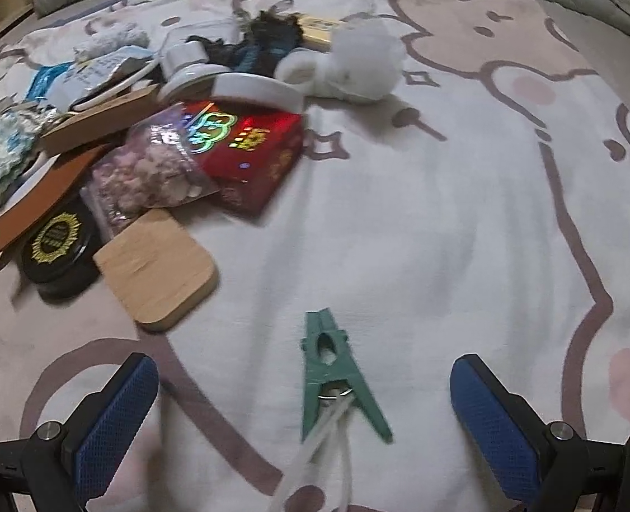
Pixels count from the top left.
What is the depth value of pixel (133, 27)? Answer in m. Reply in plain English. It's roughly 0.257 m from the lens.
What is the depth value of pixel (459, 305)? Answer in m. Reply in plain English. It's roughly 0.130 m from the lens.
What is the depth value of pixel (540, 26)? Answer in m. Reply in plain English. It's roughly 0.281 m from the lens.
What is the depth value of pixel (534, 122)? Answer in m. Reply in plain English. It's roughly 0.195 m from the lens.
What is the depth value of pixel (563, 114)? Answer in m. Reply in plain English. It's roughly 0.202 m from the lens.
